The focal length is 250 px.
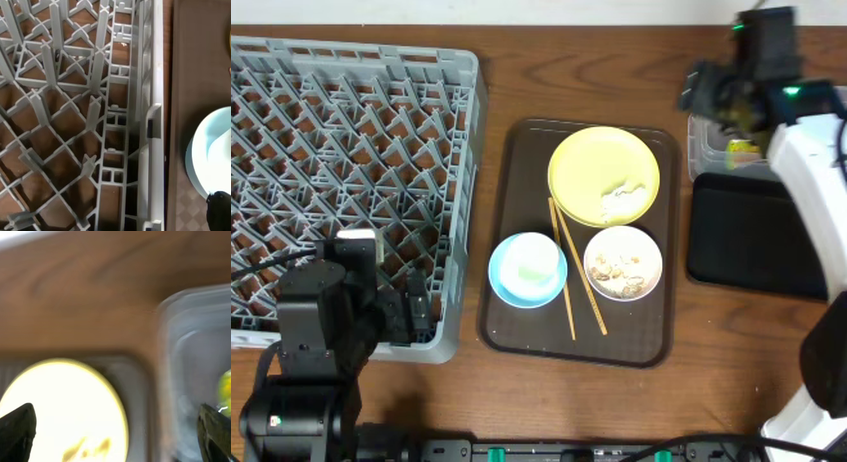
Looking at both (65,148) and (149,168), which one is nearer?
(149,168)

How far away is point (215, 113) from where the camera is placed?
28.7 centimetres

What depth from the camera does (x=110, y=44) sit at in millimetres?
340

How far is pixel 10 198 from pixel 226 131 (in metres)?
0.25

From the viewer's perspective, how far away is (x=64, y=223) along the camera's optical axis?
260mm

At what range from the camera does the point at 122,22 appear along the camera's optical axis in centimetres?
36.5

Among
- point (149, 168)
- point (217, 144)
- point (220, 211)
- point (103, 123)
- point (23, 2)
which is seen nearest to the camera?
point (220, 211)

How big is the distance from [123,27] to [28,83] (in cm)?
15.7

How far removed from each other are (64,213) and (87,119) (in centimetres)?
10.8

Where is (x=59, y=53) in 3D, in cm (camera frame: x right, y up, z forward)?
(-7.5, 8.3, 32.4)

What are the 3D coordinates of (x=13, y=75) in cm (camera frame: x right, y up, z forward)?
(-13.0, 5.0, 29.8)

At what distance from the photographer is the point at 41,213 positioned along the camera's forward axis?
0.26 meters

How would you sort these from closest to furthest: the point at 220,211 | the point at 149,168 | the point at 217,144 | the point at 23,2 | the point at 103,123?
the point at 220,211 → the point at 149,168 → the point at 217,144 → the point at 103,123 → the point at 23,2

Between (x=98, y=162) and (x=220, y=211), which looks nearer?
(x=220, y=211)

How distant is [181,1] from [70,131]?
27.2 centimetres

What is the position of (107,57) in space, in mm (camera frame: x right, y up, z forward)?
(-12, 80, 340)

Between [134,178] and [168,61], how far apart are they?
17.1 cm

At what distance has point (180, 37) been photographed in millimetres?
369

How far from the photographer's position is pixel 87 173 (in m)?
0.27

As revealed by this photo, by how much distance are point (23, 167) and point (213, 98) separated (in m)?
0.26

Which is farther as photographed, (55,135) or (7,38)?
(7,38)

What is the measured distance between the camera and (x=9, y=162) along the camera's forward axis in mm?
273

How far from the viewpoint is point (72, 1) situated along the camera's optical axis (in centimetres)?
36.8
